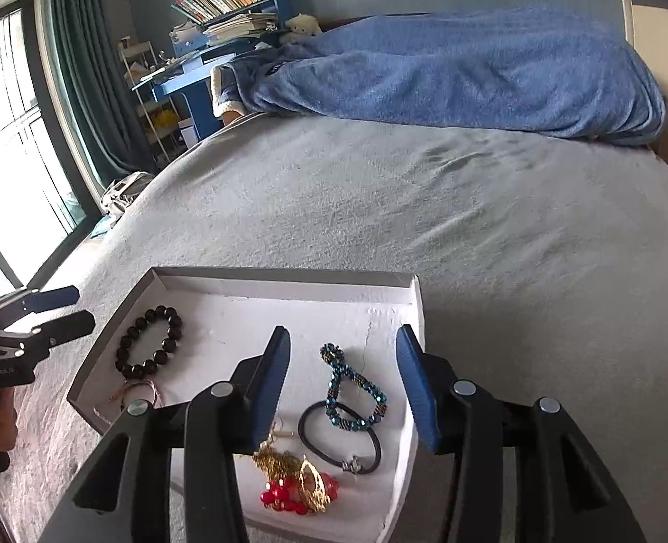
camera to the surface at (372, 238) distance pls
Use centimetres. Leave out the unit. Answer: 32.2
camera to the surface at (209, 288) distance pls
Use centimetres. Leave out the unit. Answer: 28.8
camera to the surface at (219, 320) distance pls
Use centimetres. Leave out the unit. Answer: 26.5
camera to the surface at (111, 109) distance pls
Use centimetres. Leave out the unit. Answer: 125.5
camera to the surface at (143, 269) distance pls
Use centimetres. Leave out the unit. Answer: 35.6
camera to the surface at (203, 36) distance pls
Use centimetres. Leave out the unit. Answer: 113.2
